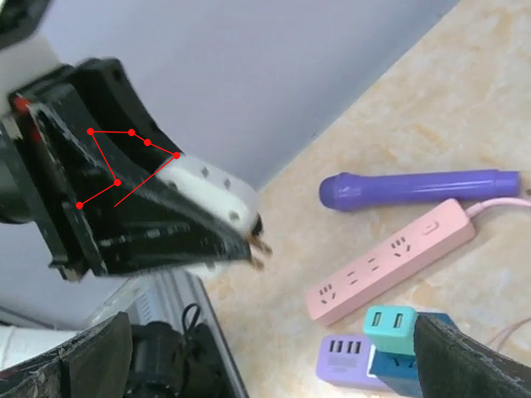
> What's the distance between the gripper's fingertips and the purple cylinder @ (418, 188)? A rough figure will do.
0.42 metres
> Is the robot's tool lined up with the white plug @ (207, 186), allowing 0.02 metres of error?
no
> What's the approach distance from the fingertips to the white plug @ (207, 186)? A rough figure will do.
0.10 metres
